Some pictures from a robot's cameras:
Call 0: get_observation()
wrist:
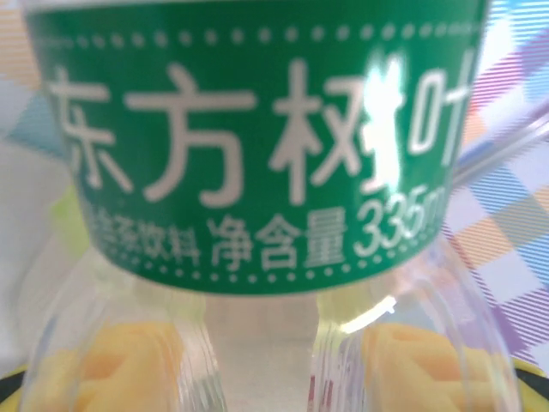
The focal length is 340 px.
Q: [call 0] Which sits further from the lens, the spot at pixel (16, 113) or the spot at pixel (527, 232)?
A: spot at pixel (527, 232)
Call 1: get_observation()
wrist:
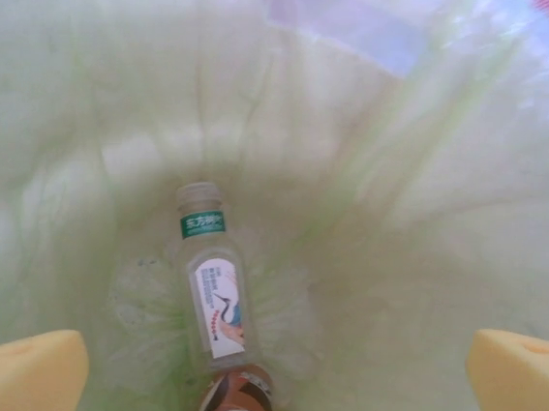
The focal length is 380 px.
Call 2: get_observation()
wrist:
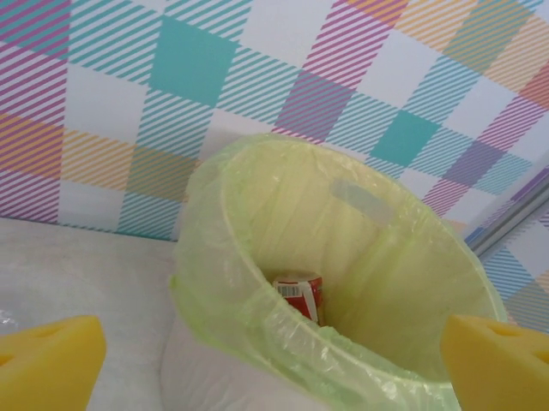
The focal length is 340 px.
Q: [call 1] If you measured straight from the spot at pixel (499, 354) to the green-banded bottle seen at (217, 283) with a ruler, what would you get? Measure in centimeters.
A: 26.6
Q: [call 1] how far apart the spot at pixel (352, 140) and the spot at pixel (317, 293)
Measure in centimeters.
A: 15.0
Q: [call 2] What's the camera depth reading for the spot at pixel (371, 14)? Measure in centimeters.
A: 40.4
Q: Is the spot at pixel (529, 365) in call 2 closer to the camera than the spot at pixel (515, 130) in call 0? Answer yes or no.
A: yes
